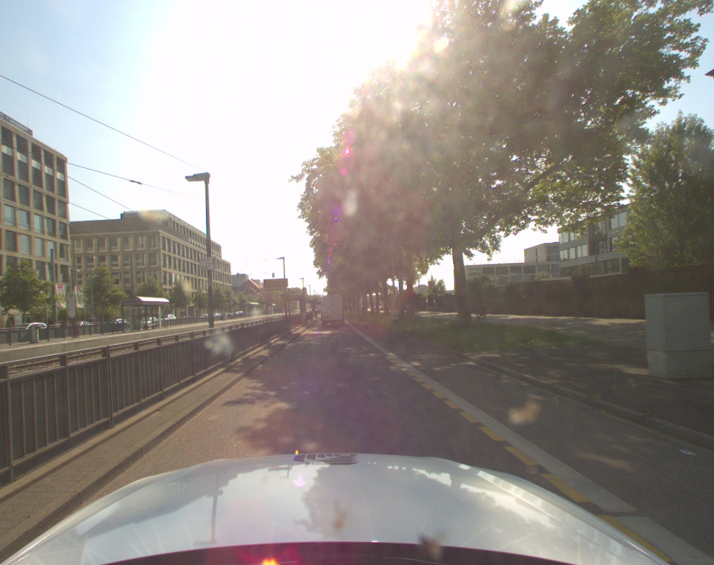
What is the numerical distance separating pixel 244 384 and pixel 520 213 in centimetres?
2097

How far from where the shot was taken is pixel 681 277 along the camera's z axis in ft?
62.0

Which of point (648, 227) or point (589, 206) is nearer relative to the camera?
point (589, 206)

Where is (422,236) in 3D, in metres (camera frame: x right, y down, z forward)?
(4.37, -3.11, 27.99)

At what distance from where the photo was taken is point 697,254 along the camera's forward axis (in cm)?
3255

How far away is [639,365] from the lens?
27.7 ft

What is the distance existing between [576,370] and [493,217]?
57.7ft

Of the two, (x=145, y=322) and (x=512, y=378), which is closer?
(x=512, y=378)

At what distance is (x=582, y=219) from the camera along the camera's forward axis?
25.1 meters

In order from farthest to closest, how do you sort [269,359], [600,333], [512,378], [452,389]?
[600,333] → [269,359] → [512,378] → [452,389]

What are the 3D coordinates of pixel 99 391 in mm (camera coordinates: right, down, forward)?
(-2949, 1218, 4085)

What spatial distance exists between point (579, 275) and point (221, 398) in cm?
2506

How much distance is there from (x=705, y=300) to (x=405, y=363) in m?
5.89

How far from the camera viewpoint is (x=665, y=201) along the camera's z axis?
32628mm

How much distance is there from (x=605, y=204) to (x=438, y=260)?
30.6m

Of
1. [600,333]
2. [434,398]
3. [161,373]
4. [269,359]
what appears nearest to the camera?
[161,373]

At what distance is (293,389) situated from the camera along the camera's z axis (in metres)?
7.18

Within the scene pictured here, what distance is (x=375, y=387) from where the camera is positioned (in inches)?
292

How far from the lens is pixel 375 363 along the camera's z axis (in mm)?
10494

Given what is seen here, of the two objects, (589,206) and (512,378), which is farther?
(589,206)

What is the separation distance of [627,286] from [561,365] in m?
16.2

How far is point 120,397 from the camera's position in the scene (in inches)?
176

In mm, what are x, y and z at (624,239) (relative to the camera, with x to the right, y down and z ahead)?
(22318, -3424, 35505)
